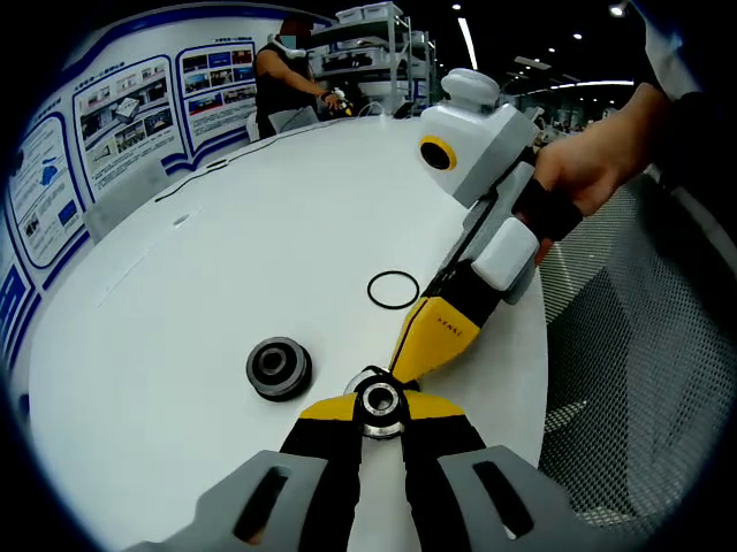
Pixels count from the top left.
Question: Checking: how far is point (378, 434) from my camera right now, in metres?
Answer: Depth: 0.11 m.

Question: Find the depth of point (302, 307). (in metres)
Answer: About 0.20 m from the camera.

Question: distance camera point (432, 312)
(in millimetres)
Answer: Looks like 108 mm.

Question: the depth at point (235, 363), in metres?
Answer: Close to 0.16 m.

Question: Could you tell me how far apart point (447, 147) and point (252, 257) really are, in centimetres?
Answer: Looks like 23 cm.

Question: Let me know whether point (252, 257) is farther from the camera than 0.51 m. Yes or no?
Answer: no

